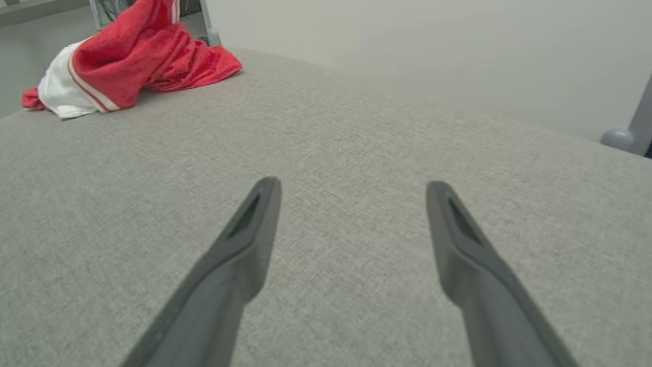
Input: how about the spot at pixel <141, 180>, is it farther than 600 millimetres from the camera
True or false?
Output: false
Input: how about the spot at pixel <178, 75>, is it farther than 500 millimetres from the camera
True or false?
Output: false
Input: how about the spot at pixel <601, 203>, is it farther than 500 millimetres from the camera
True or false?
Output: false
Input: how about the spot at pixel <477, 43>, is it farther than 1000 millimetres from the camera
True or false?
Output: false
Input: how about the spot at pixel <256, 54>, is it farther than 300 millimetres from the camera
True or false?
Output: true
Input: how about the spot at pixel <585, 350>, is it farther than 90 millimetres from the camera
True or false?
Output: true
